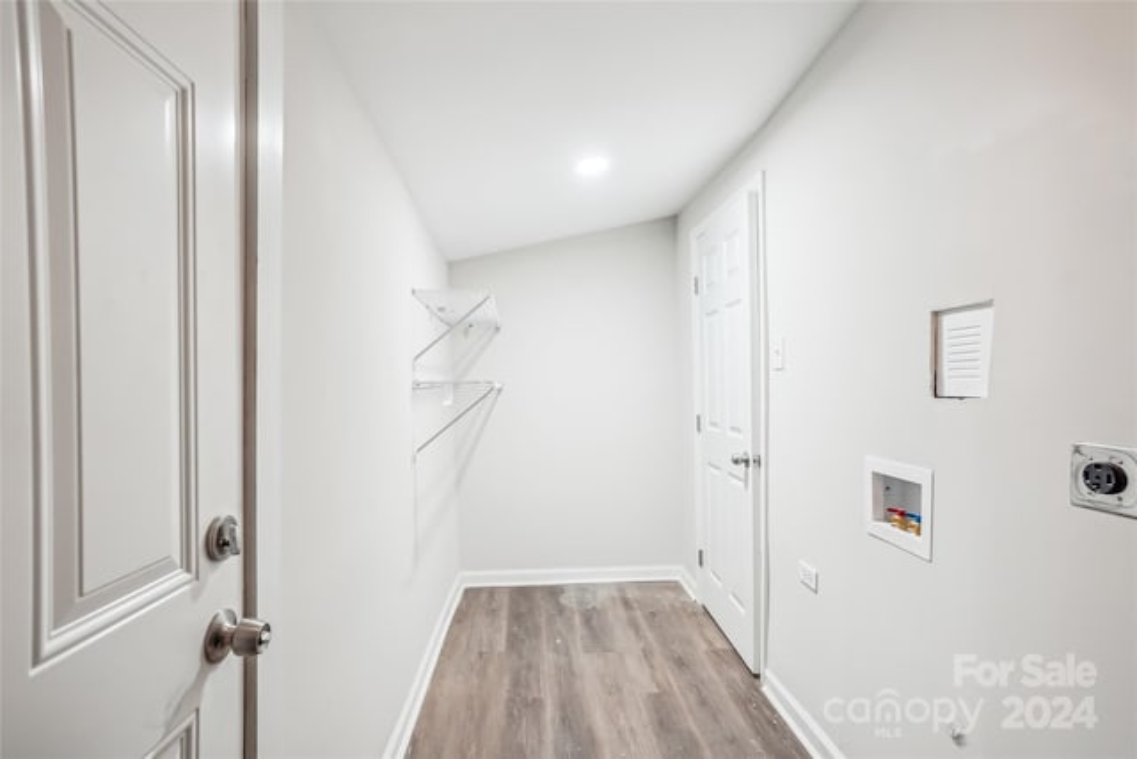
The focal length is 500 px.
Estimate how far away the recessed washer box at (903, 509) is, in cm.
136.2
